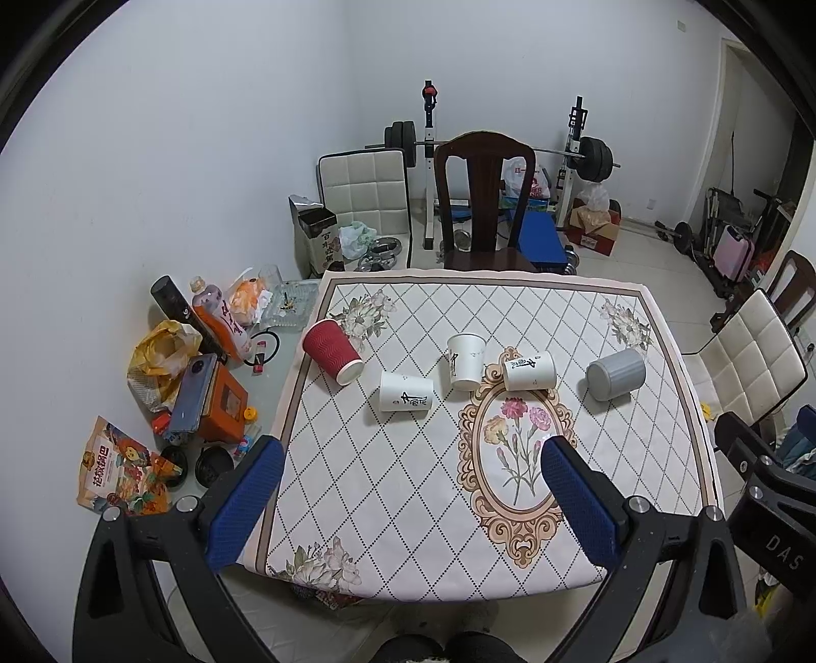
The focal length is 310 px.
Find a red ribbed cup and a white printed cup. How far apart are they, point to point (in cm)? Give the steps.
Red ribbed cup: at (324, 343), depth ≈ 57.7 cm
White printed cup: at (465, 348), depth ≈ 55.8 cm
Difference across the image ≈ 26.1 cm
Depth difference = 57.7 - 55.8 = 1.9 cm
Straight-line distance = sqrt(difference across the image^2 + depth difference^2) = sqrt(26.1^2 + 1.9^2) = 26.2 cm
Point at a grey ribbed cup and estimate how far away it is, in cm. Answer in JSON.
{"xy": [616, 374], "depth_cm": 48.4}
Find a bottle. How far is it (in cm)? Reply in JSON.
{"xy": [210, 305], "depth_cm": 52.2}
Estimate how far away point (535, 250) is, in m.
1.65
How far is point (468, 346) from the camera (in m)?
0.56
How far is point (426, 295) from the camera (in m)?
0.74
